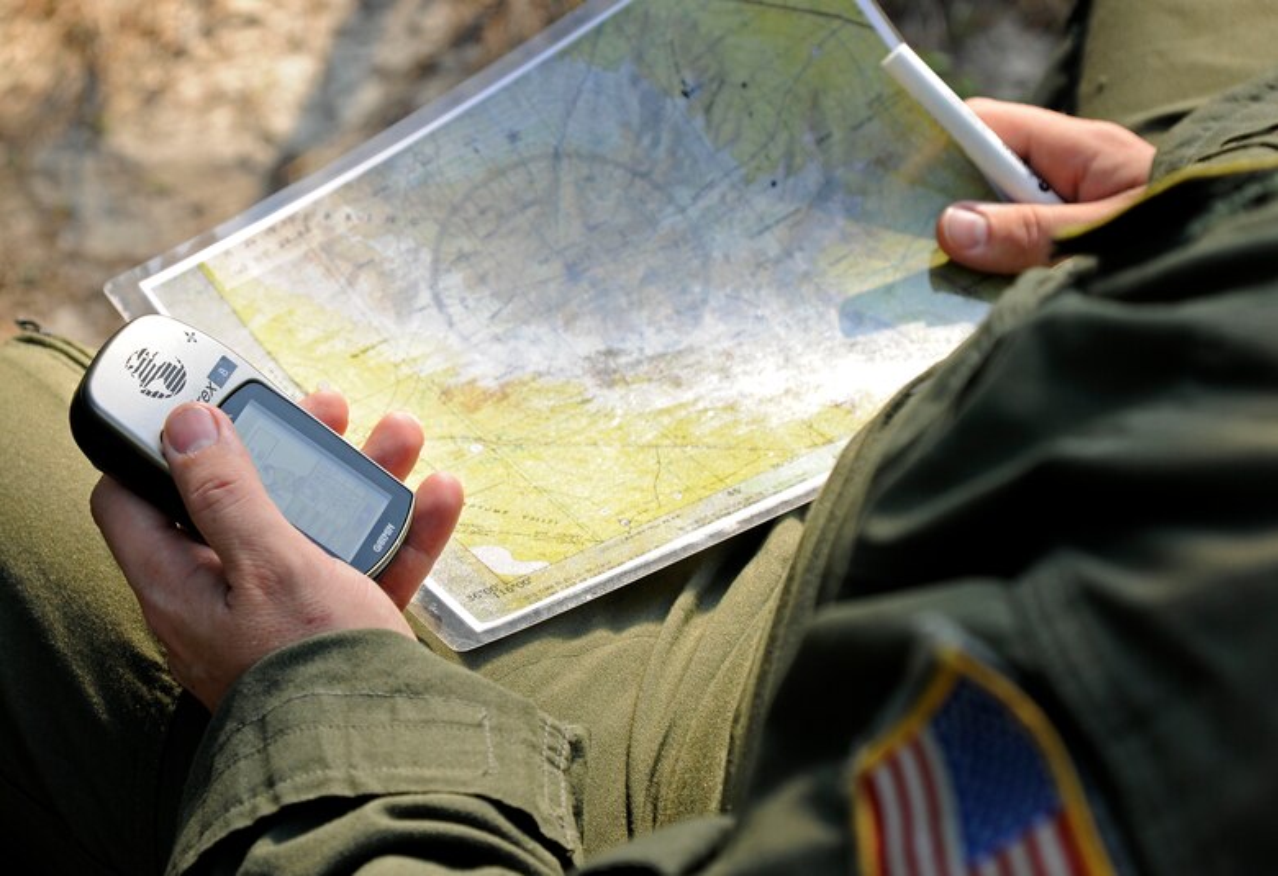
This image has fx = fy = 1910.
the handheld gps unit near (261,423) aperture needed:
0.05 meters
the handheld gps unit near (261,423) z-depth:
0.53 meters
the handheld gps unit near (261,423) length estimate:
0.10 meters
